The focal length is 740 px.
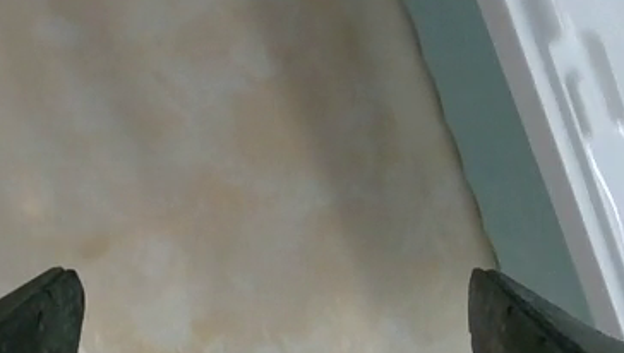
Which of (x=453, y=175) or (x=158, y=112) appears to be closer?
(x=158, y=112)

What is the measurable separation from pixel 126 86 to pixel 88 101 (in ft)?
0.05

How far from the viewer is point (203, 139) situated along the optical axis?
1.005 ft

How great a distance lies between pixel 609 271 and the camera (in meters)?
0.19

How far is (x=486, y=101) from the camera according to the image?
31.1 centimetres

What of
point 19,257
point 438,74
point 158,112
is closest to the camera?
point 19,257

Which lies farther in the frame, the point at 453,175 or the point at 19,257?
the point at 453,175

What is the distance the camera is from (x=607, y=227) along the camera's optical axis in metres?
0.19

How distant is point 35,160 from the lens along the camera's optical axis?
0.28 metres

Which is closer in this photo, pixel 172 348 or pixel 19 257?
pixel 19 257

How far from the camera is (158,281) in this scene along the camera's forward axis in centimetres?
30.1

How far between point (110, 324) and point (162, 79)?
10.1cm

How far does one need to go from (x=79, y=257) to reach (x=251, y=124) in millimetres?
90

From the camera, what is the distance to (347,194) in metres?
0.34

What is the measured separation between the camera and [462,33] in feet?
0.99

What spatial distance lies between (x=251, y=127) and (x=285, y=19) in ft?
0.16

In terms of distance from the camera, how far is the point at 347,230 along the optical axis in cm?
33.9

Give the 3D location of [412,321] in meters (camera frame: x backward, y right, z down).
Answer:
(-0.357, 0.047, 0.070)

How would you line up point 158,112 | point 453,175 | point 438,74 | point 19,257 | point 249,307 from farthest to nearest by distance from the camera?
point 453,175 > point 438,74 > point 249,307 > point 158,112 > point 19,257

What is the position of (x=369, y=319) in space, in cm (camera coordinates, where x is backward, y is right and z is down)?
(-34.6, 2.6, 6.7)

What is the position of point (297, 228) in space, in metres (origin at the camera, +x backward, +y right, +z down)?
(-0.328, -0.007, 0.023)

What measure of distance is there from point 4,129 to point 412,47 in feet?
0.60

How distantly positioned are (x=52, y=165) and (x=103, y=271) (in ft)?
0.15
